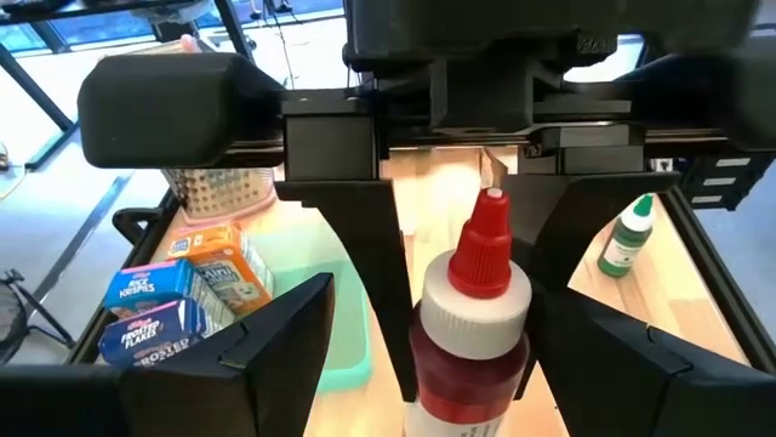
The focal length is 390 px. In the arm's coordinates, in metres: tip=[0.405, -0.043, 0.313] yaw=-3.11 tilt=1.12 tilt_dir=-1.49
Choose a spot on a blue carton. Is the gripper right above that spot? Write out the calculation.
Blue carton: pixel (147, 338)
Where the gripper would land: (428, 291)
Gap right in the image ≈ -0.242 m
Gap up in the image ≈ 0.100 m, after correcting for the viewing angle (in raw pixels, the point is below the landing spot)
Image right, in the arm's axes = (cos(yaw), sin(yaw)) = (cos(-3.11), sin(-3.11)) = (-1.000, -0.032)
Image up, in the arm's axes = (-sin(yaw), cos(yaw)) = (0.032, -1.000)
Move = gap right · image right + gap up · image up = -0.242 · (-1.000, -0.032) + 0.100 · (0.032, -1.000) = (0.245, -0.092) m
Target = tip + move = (0.405, -0.043) + (0.245, -0.092) = (0.650, -0.135) m
Distance to move = √(0.245² + (-0.092)²) = 0.262 m
Lined up (within 0.02 m)? 0.262 ≥ 0.02, so no
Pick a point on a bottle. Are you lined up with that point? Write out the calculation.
Bottle: pixel (632, 231)
Where the gripper would land: (428, 291)
Gap right in the image ≈ 0.213 m
Gap up in the image ≈ 0.207 m
Image right, in the arm's axes = (cos(yaw), sin(yaw)) = (cos(-3.11), sin(-3.11)) = (-1.000, -0.032)
Image up, in the arm's axes = (-sin(yaw), cos(yaw)) = (0.032, -1.000)
Move = gap right · image right + gap up · image up = 0.213 · (-1.000, -0.032) + 0.207 · (0.032, -1.000) = (-0.206, -0.214) m
Target = tip + move = (0.405, -0.043) + (-0.206, -0.214) = (0.199, -0.257) m
Distance to move = √((-0.206)² + (-0.214)²) = 0.297 m
Lined up (within 0.02 m)? 0.297 ≥ 0.02, so no
